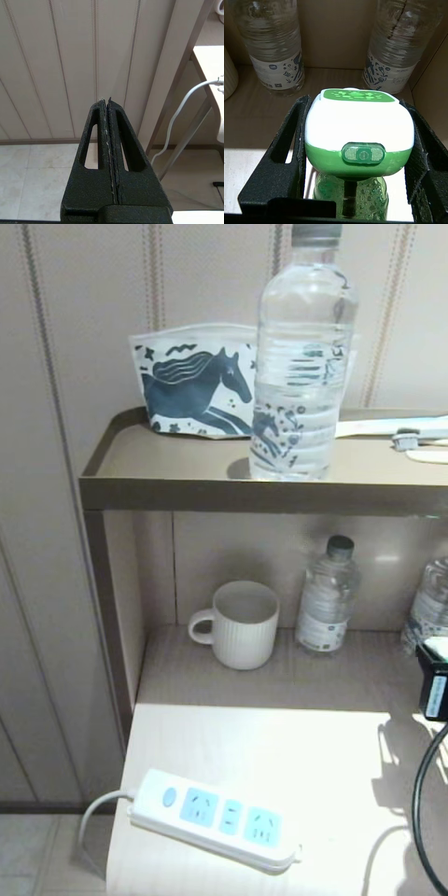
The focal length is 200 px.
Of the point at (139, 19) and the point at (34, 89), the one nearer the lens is the point at (139, 19).
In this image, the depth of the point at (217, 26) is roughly 56.8 centimeters.
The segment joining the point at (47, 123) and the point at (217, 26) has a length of 71.9 centimeters.
